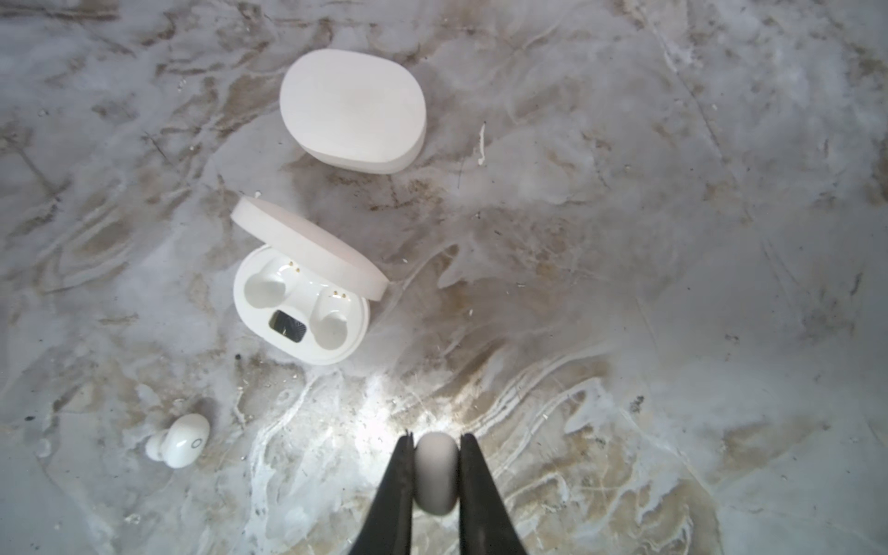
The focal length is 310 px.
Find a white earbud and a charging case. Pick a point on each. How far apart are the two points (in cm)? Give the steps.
White earbud: pixel (174, 446), depth ≈ 13.7 cm
Charging case: pixel (353, 101), depth ≈ 12.6 cm
Gap across the image ≈ 15.9 cm
Depth gap = 13.7 - 12.6 = 1.1 cm
Straight-line distance = √(gap across the image² + depth gap²) = √(15.9² + 1.1²) = 15.9 cm
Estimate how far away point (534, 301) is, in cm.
15.5
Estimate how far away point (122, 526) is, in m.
0.15
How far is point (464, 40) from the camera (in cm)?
15.2
